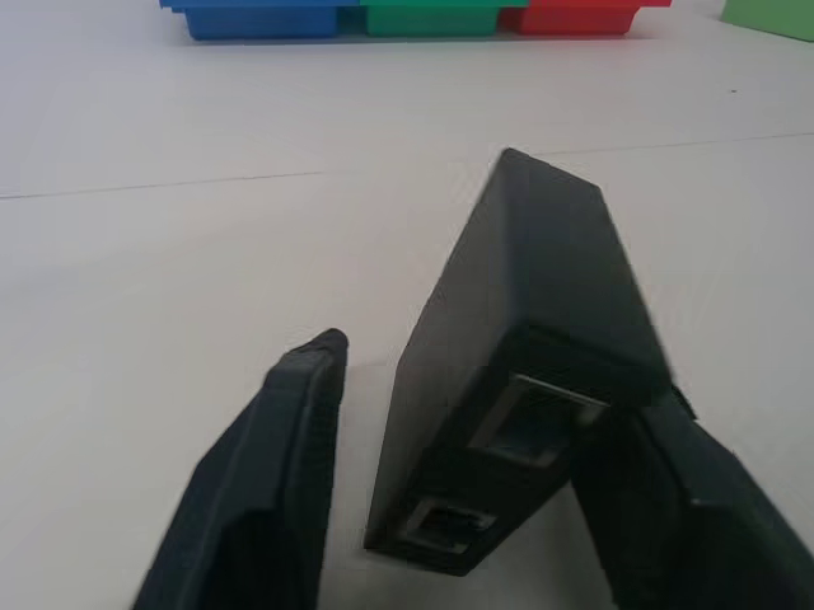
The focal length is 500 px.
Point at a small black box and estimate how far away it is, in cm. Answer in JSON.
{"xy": [532, 346], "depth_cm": 5.7}
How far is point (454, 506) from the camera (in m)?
0.07
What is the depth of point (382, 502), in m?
0.09
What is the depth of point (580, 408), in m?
0.06
